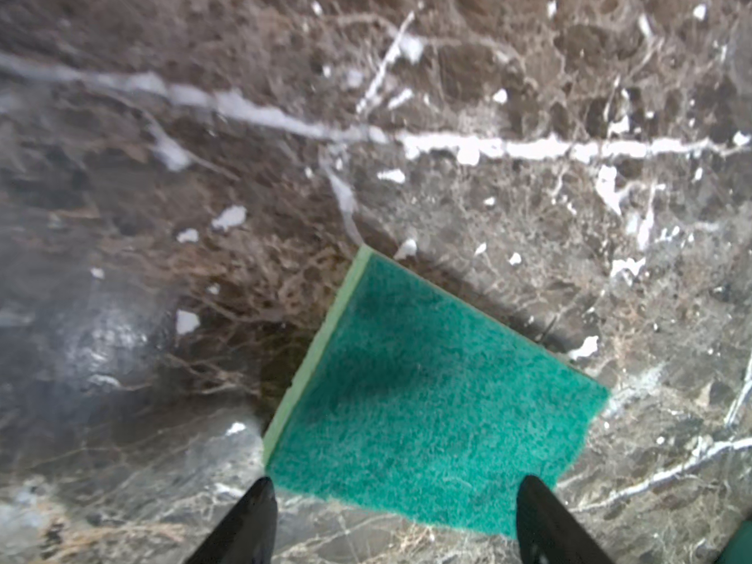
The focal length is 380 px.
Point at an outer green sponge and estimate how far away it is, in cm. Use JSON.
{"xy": [431, 408], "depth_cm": 12.1}
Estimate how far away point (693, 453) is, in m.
0.225
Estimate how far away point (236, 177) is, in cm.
10.3
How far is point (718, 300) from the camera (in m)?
0.196
